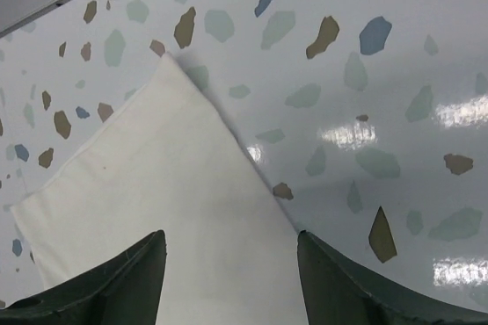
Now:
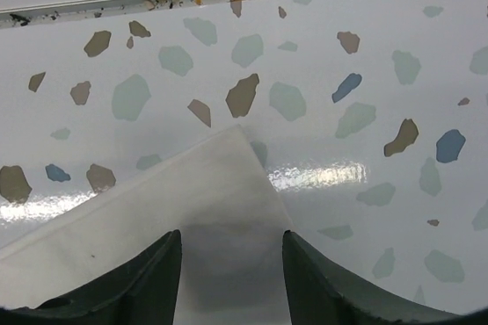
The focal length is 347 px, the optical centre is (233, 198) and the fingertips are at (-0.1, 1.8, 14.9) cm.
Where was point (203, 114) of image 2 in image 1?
[160, 51]
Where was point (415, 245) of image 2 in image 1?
[345, 142]
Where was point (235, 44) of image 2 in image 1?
out of view
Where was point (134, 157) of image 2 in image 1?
[122, 93]
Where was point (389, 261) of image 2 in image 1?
[320, 159]
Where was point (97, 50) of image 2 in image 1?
[90, 17]
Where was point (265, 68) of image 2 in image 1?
out of view
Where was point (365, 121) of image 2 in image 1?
[286, 28]
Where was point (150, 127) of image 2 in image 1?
[129, 69]
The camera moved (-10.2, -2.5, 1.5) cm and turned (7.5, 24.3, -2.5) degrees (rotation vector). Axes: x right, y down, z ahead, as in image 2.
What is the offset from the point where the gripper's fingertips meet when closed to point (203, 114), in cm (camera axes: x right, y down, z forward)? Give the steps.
Match in image 1: (160, 51)
Lens distortion: small
With the camera's turn undone = (160, 51) rotated by (-7.5, -24.3, 2.5) degrees = (-4, 72)
Disparity in x = -4 − 203 = -207 px
Pixels from centre = -4 − 233 = -237 px
Depth = (focal length × move right − pixels from centre × move ahead) ÷ disparity = (347 × (-10.2) − (-237) × 1.5) ÷ (-207) = (-3539.4 − (-355.5)) ÷ (-207) = -3183.9 ÷ (-207) = 15.4 cm
Right of the camera = (x − centre x) × depth ÷ focal length = (203 − 233) × 15.4 ÷ 347 = -1.3 cm
Down from the camera = (y − centre y) × depth ÷ focal length = (114 − 198) × 15.4 ÷ 347 = -3.7 cm
From the fingertips = (right, down, depth) − fingertips = (-1.3, -3.7, 15.4) − (-0.1, 1.8, 14.9) = (-1.2, -5.5, 0.5) cm
Is that point where the fingertips would close? no
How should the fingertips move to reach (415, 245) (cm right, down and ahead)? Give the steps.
Match in image 1: (345, 142)
Lens distortion: small
With the camera's turn undone = (345, 142) rotated by (-7.5, -24.3, 2.5) degrees = (195, 191)
Disparity in x = 195 − 415 = -220 px
Pixels from centre = 195 − 233 = -38 px
Depth = (focal length × move right − pixels from centre × move ahead) ÷ disparity = (347 × (-10.2) − (-38) × 1.5) ÷ (-220) = (-3539.4 − (-57)) ÷ (-220) = -3482.4 ÷ (-220) = 15.8 cm
Right of the camera = (x − centre x) × depth ÷ focal length = (415 − 233) × 15.8 ÷ 347 = 8.3 cm
Down from the camera = (y − centre y) × depth ÷ focal length = (245 − 198) × 15.8 ÷ 347 = 2.1 cm
From the fingertips = (right, down, depth) − fingertips = (8.3, 2.1, 15.8) − (-0.1, 1.8, 14.9) = (8.4, 0.3, 0.9) cm
Is that point where the fingertips would close? no
